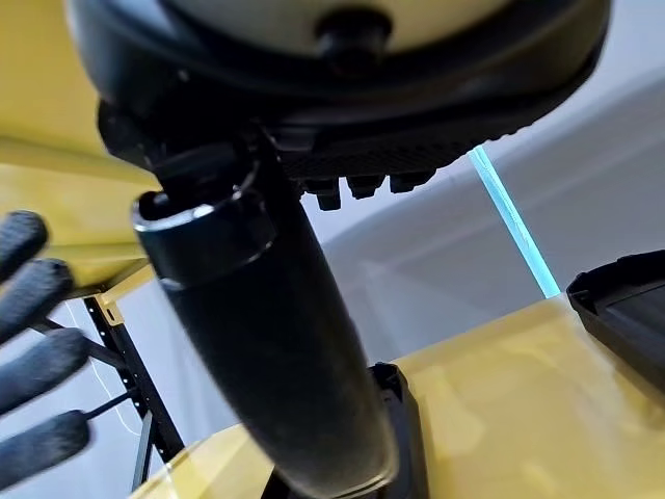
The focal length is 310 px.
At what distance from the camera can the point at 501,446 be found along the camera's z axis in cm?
23.5

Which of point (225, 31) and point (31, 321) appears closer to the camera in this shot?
point (225, 31)

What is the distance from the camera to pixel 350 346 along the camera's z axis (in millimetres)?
67

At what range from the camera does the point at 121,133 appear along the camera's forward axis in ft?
0.18

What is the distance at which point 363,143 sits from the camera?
0.06 m

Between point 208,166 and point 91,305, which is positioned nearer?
point 208,166

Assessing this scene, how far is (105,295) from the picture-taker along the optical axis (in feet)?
2.31

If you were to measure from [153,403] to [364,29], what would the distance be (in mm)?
843

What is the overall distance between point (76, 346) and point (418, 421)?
0.931 ft

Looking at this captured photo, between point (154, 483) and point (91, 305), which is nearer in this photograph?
point (154, 483)

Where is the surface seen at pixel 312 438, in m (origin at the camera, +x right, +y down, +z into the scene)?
(-0.004, 0.039, 0.068)

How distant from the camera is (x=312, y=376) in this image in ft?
0.20

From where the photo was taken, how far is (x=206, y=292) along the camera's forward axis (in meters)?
0.05

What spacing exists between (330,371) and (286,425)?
0.01 metres

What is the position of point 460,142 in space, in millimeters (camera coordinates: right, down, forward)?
(25, -23, 61)

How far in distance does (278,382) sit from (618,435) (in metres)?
0.25

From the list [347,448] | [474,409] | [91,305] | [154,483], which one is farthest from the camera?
[91,305]

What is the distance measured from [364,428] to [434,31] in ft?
0.25

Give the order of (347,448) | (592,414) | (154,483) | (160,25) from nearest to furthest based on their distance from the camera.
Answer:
(160,25), (347,448), (592,414), (154,483)

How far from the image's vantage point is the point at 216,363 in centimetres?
6.0

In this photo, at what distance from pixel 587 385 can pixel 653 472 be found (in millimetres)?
92

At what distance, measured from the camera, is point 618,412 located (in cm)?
21.3

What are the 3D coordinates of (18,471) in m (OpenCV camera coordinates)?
(-0.108, 0.073, 0.104)
